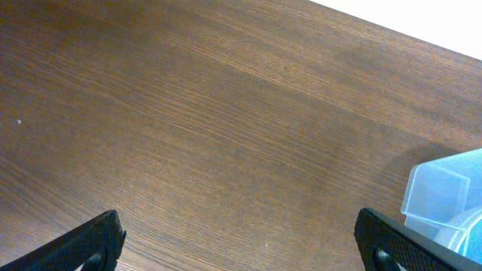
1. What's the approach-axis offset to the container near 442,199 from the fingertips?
Approx. 169 mm.
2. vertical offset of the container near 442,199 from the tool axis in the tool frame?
It's 135 mm down in the gripper's frame.
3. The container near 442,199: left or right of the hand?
Right, that's it.
